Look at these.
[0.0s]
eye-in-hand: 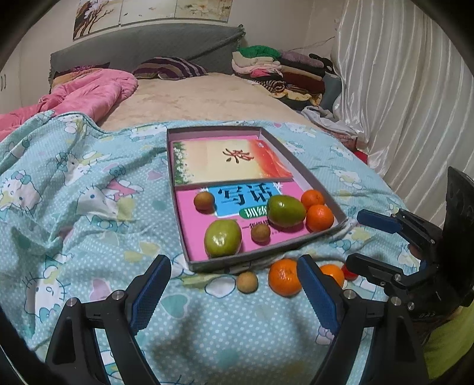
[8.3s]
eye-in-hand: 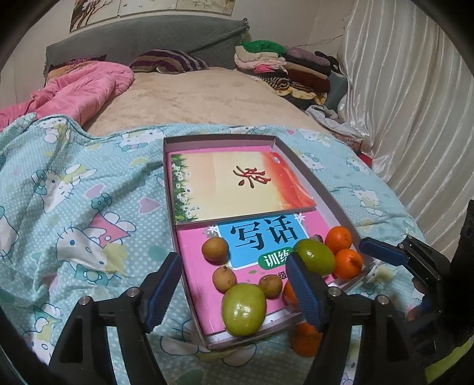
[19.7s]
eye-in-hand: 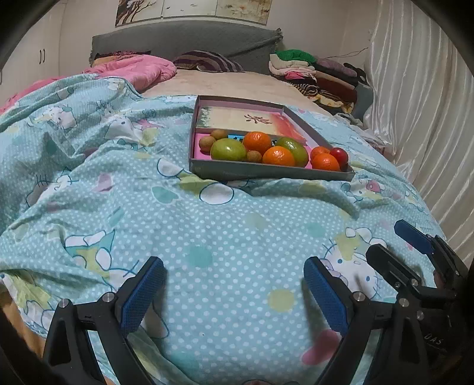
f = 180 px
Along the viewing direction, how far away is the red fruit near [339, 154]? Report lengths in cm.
22.4 cm.

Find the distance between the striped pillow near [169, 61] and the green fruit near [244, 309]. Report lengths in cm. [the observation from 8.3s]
145.0 cm.

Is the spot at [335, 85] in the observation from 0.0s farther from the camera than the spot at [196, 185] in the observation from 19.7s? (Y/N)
Y.

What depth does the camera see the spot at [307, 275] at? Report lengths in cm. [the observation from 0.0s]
9.7 cm.

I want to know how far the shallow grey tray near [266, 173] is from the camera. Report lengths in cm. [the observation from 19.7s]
19.4 cm.

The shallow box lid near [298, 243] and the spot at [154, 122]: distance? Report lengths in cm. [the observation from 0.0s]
46.5 cm.

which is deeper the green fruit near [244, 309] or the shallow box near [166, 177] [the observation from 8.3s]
The shallow box.

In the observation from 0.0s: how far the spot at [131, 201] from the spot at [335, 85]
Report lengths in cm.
201.4 cm.

